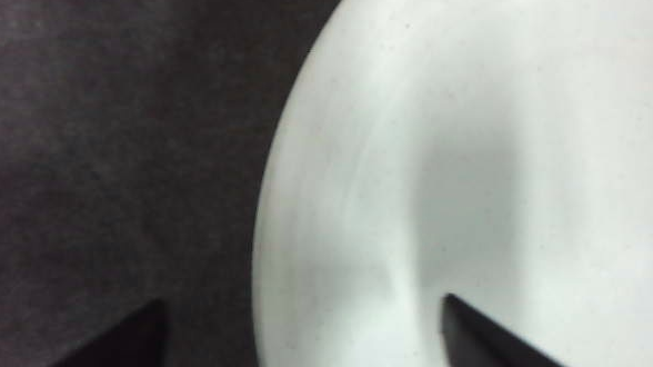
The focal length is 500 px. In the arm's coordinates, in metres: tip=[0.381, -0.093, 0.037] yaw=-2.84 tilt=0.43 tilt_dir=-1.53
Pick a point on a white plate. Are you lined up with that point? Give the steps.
White plate: at (461, 150)
Spot straight below the gripper: (310, 311)
Error right in the picture ≈ 0.043 m
Error up in the picture ≈ 0.040 m
Picture right, in the arm's axes = (cos(yaw), sin(yaw)) = (cos(-2.84), sin(-2.84)) = (-0.955, -0.297)
Picture up, in the arm's axes = (-sin(yaw), cos(yaw)) = (0.297, -0.955)
Move = error right * picture right + error up * picture up = 0.043 * (-0.955, -0.297) + 0.040 * (0.297, -0.955) = (-0.029, -0.051) m
Target = tip + move = (0.381, -0.093) + (-0.029, -0.051) = (0.352, -0.144) m
Length of the move = sqrt((-0.029)^2 + (-0.051)^2) = 0.059 m
Lined up (within 0.02 m)? 0.059 >= 0.02, so no
